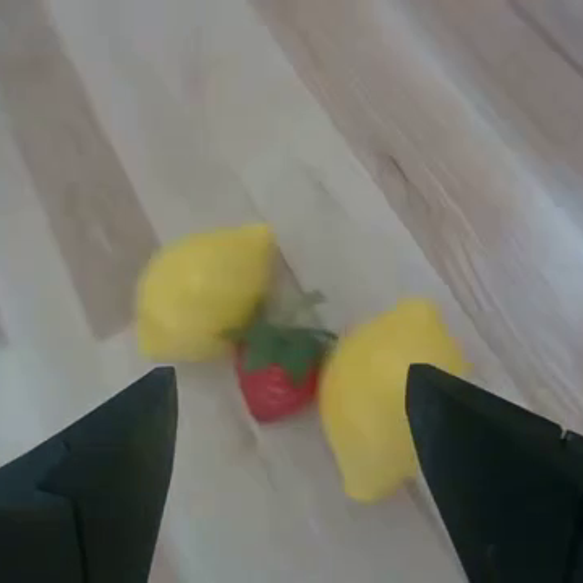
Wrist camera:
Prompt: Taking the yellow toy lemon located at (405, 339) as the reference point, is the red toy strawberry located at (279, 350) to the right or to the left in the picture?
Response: left

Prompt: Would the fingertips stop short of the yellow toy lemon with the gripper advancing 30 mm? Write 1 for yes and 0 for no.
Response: 1

